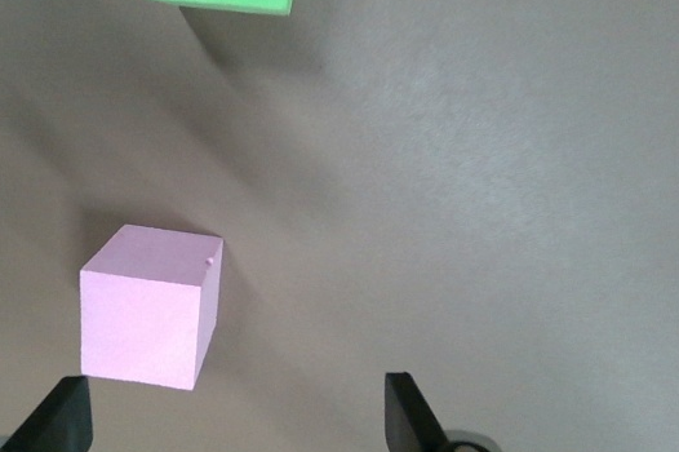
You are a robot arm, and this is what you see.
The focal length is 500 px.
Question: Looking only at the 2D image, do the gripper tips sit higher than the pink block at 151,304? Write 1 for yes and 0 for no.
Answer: 0.

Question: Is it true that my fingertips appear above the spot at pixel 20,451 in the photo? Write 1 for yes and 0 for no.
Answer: 1.

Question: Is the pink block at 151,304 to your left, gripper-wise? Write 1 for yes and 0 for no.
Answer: 1

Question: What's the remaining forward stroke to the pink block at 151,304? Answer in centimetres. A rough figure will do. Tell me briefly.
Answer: Close to 8 centimetres.

